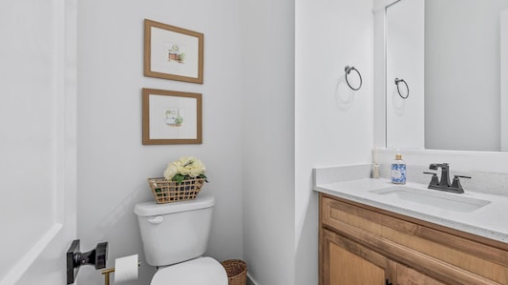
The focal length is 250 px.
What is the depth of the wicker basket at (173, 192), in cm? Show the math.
Edge pixels: (148, 182), (206, 182)
Actual span: about 34.8 cm
Apparent span = 206 - 148 = 58 px
Distance = focal length * actual span / apparent span = 250 * 34.8 / 58 = 150.0 cm
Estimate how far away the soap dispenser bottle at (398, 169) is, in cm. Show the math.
Edge pixels: (398, 153), (398, 184)
Actual span: about 18.1 cm
Apparent span = 184 - 153 = 31 px
Distance = focal length * actual span / apparent span = 250 * 18.1 / 31 = 146.0 cm
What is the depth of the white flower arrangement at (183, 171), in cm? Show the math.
Edge pixels: (164, 171), (206, 170)
Actual span: about 26.2 cm
Apparent span = sqrt((206 - 164)^2 + (171 - 170)^2) = 42 px
Distance = focal length * actual span / apparent span = 250 * 26.2 / 42 = 156.0 cm
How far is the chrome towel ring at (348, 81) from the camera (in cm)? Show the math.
Edge pixels: (353, 65), (353, 91)
Actual span: about 16.2 cm
Apparent span = 91 - 65 = 26 px
Distance = focal length * actual span / apparent span = 250 * 16.2 / 26 = 155.8 cm
